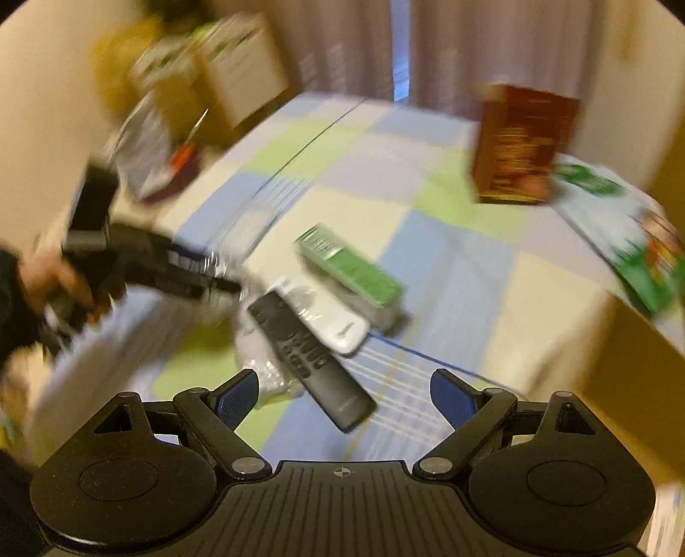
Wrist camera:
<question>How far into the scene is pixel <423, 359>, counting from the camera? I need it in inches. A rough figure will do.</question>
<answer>11 in.</answer>
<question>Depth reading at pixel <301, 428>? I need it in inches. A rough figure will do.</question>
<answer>Estimated at 10 in.</answer>
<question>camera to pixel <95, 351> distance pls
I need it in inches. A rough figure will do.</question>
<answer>The camera is 12 in from pixel <95, 351>.</answer>
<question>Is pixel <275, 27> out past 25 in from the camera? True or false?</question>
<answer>True.</answer>
